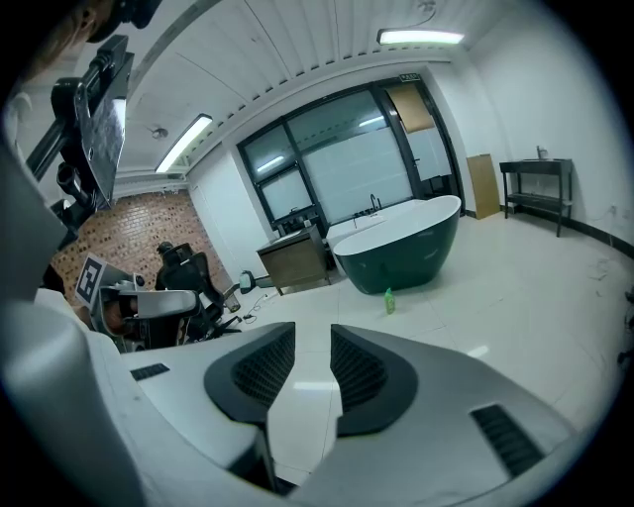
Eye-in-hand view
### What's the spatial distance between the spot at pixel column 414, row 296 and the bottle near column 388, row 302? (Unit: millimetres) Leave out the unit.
301

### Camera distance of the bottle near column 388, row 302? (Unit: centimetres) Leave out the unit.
101.6

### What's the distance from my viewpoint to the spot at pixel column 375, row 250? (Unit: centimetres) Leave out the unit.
107.9

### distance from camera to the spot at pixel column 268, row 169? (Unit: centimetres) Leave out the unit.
230.0

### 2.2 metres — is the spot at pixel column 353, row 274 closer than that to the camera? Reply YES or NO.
YES

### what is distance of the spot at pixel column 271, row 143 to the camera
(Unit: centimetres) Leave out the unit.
213.4

